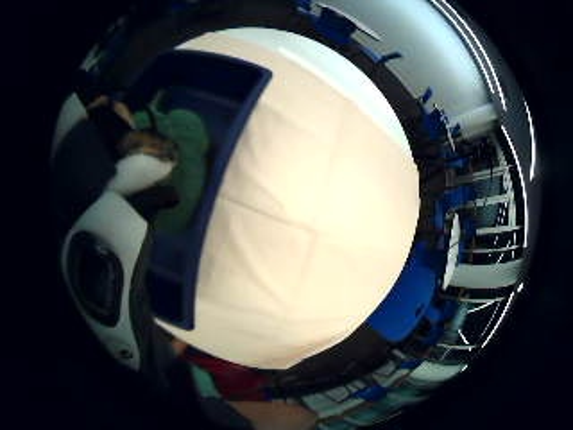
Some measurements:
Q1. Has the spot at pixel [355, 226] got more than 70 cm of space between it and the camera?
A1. No

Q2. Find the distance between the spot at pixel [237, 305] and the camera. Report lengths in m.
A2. 0.22 m

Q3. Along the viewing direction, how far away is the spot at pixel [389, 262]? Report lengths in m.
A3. 0.36 m

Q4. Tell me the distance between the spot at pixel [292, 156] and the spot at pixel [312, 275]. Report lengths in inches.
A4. 10 in

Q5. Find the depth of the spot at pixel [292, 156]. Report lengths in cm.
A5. 25 cm

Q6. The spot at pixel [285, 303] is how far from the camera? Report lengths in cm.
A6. 25 cm

